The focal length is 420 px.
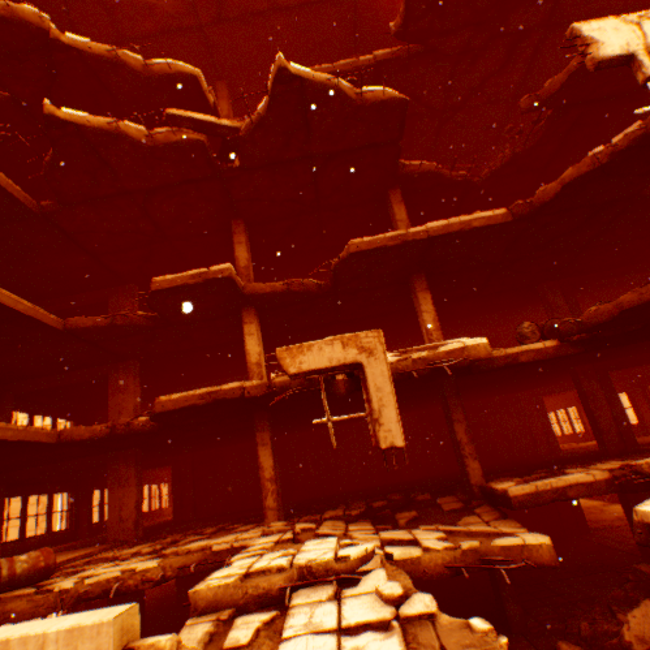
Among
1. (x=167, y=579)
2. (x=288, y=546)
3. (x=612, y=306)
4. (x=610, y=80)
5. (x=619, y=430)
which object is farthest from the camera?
(x=619, y=430)

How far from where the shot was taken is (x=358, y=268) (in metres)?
11.1

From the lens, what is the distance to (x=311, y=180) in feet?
38.9

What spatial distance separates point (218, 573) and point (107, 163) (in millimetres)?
9431

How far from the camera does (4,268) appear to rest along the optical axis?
13259mm

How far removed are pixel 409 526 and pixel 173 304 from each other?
795 cm

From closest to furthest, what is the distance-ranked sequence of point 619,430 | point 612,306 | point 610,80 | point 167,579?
point 167,579
point 612,306
point 610,80
point 619,430

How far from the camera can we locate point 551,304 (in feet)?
47.1

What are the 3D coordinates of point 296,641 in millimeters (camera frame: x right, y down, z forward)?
(-260, 2836, 3827)

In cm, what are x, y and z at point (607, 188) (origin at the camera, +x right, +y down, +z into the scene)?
(620, -301, 917)

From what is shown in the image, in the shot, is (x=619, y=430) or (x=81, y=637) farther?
(x=619, y=430)

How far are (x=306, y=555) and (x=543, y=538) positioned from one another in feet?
13.5

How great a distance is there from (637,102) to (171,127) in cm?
1226

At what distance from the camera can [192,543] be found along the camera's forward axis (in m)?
8.81

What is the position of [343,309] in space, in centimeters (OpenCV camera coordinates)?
(59, -53, 1379)

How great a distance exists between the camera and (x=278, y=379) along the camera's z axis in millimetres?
8209

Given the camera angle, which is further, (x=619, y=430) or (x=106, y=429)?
(x=619, y=430)

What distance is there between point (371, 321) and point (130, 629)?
12.4m

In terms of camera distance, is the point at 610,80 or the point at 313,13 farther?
the point at 313,13

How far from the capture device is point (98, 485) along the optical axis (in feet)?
64.6

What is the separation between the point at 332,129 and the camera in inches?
403

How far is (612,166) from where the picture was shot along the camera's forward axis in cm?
811

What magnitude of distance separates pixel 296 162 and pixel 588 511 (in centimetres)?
2105
